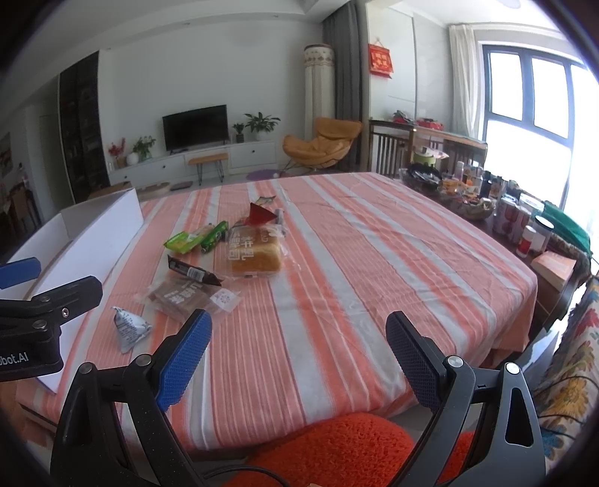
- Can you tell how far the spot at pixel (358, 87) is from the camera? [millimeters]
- Relative to the camera, the spot at pixel (358, 87) sits at a depth of 2136 mm.
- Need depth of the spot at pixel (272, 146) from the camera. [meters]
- Relative to the camera, the spot at pixel (272, 146) sits at a depth of 2.782 m.
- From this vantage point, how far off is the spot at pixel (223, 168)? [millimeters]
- The spot at pixel (223, 168) lies at roughly 2731 mm from the camera.
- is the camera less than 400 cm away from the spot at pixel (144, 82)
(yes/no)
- yes
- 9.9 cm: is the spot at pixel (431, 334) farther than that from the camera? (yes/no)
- yes
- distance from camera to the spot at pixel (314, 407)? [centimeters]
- The spot at pixel (314, 407) appears at a camera distance of 17.3 cm.
